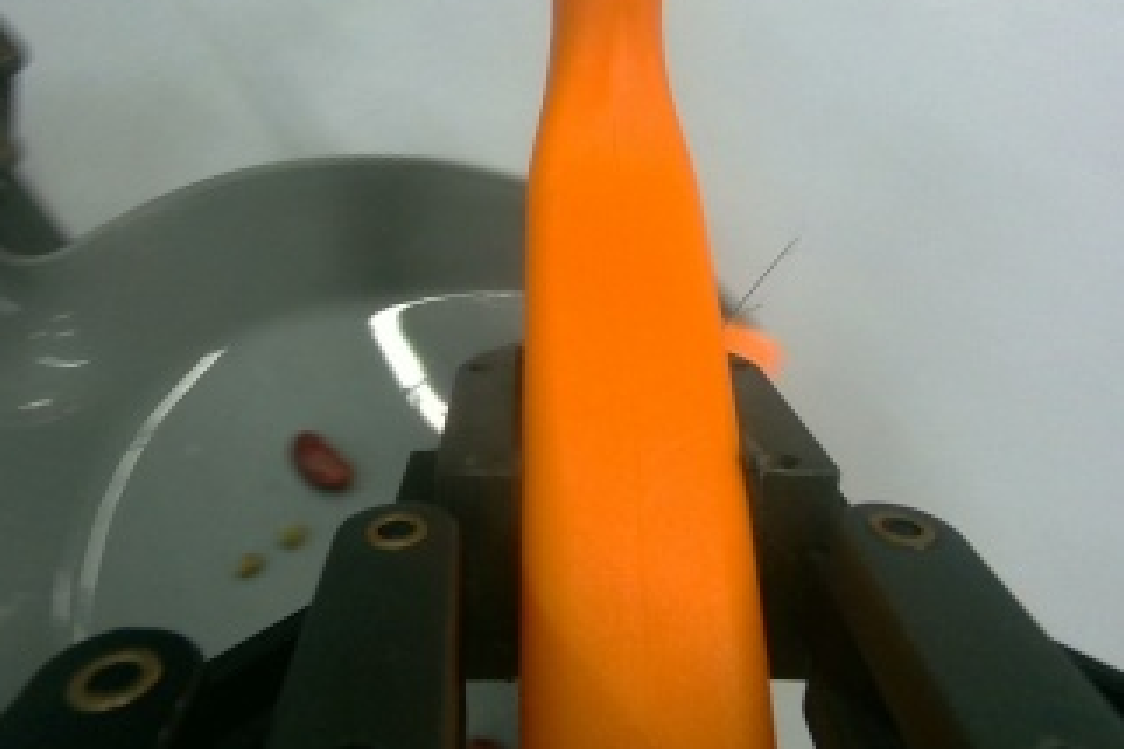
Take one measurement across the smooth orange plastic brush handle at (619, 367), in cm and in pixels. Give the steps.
Actual size ≈ 2.3 cm
Edges: (523, 367), (726, 367)
Apparent size = 726 - 523 = 203 px
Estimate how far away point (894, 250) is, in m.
0.21
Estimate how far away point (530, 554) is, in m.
0.08
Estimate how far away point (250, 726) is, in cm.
6.4
